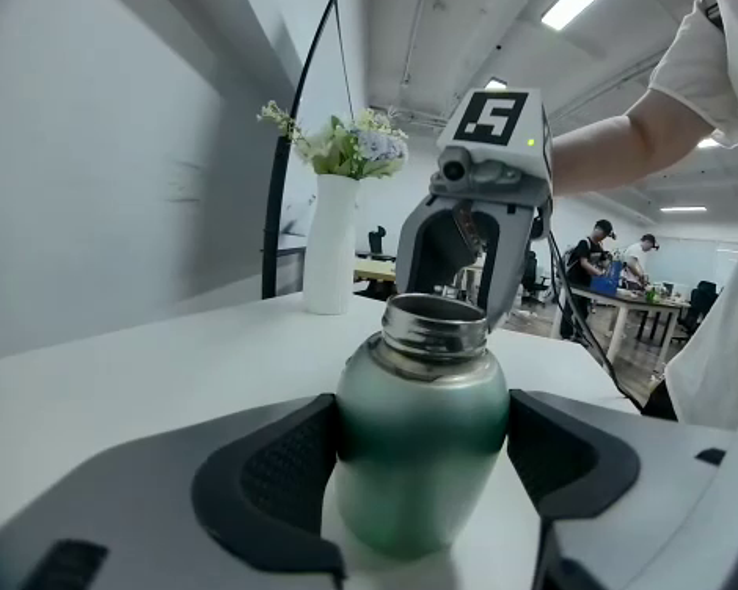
Prompt: Determine whether the point at (456, 466) or the point at (517, 233) is closer to the camera.
Options: the point at (456, 466) | the point at (517, 233)
Response: the point at (456, 466)

Prompt: Distance of the point at (495, 206) from the lens?
Options: 33.6 cm | 70.9 cm | 15.9 cm | 149.6 cm
Response: 15.9 cm

Prompt: Judging from the image, how far is the point at (495, 206) from the point at (270, 377)?
Options: 12.1 cm | 39.1 cm | 26.4 cm | 17.9 cm
Response: 26.4 cm

